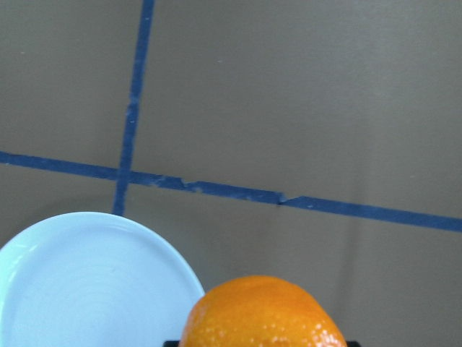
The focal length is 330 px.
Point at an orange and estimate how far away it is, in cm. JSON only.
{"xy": [253, 311], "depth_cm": 13.8}
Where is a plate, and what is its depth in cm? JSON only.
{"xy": [90, 278], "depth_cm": 26.8}
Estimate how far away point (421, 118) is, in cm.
25.4
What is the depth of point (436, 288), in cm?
24.6
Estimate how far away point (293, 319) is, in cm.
13.5
